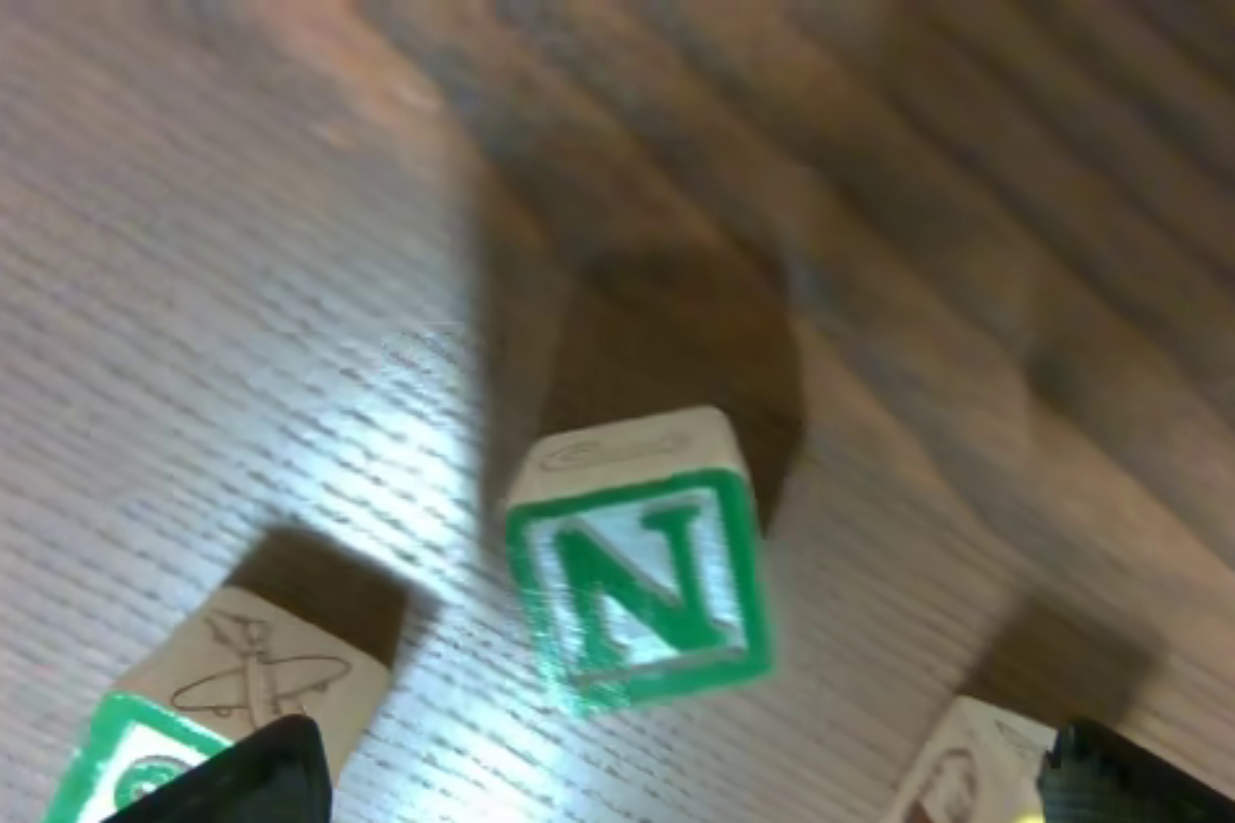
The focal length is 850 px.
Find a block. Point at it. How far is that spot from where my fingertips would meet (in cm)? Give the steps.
Where the fingertips would meet: at (670, 767), depth ~ 9.5 cm
Block: at (629, 507), depth ~ 9.9 cm
Forward = object depth - fingertip depth = 9.9 - 9.5 = 0.4 cm
Right of the fingertips ~ -0.5 cm
Down from the fingertips ~ -2.9 cm
Distance = sqrt(forward**2 + right**2 + down**2) = sqrt(0.4**2 + (-0.5)**2 + (-2.9)**2) = 3.0 cm
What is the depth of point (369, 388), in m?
0.124
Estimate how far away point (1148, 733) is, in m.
0.146
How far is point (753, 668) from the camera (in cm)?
10.5
